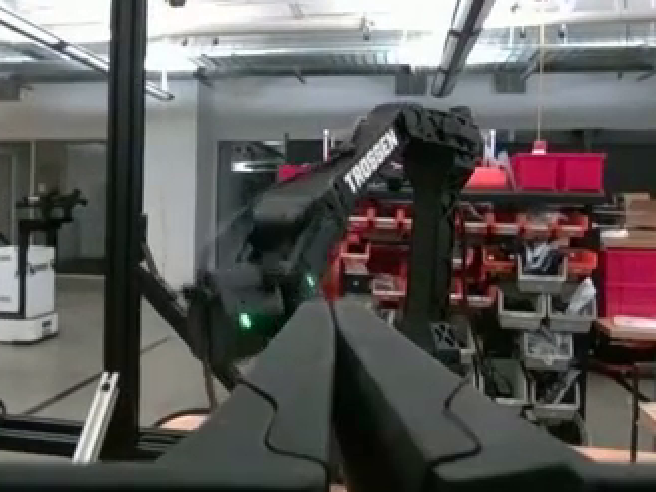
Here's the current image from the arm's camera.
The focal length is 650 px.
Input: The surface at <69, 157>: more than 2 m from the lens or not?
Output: Yes
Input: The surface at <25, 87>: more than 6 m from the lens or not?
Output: No
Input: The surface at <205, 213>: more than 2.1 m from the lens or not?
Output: Yes
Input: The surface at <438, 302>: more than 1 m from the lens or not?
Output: No
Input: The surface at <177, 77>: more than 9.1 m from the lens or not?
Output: No
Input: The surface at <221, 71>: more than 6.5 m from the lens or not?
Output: No
